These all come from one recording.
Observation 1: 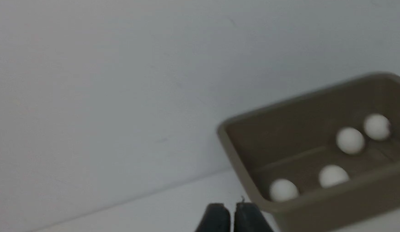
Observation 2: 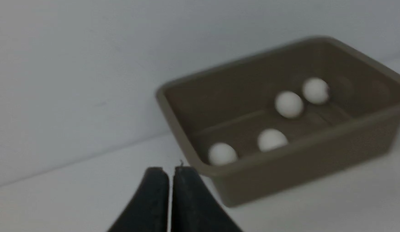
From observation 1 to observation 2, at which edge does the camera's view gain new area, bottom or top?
Bottom
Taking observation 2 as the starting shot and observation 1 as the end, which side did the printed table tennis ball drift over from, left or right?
Left
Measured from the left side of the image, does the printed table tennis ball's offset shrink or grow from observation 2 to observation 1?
Grow
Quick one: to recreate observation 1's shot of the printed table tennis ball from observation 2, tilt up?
Yes
